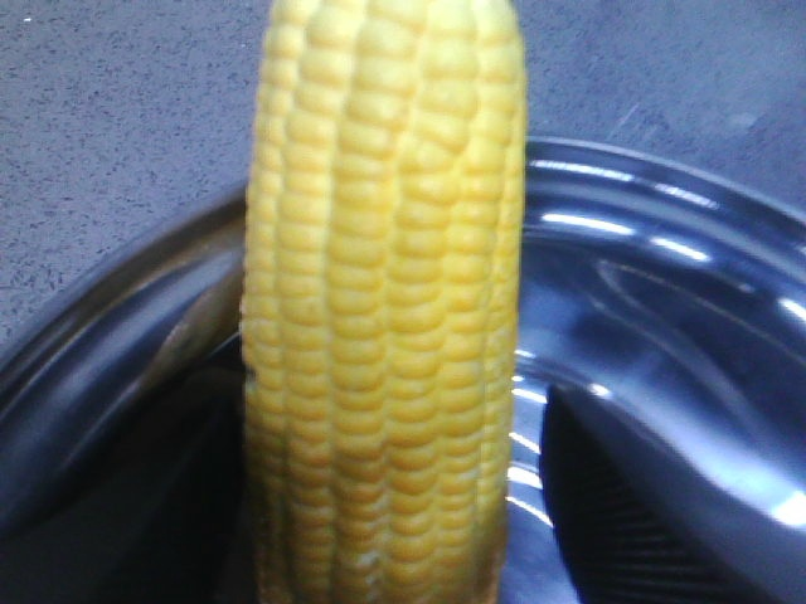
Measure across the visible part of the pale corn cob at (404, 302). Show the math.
Physical size ≈ 4.3 cm
Opposite edges: (244, 295), (515, 307)
Size in pixels = sqrt((515 - 244)^2 + (307 - 295)^2) = 271 px
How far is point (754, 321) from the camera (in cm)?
15.4
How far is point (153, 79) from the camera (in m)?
0.299
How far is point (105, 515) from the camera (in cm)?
7.5
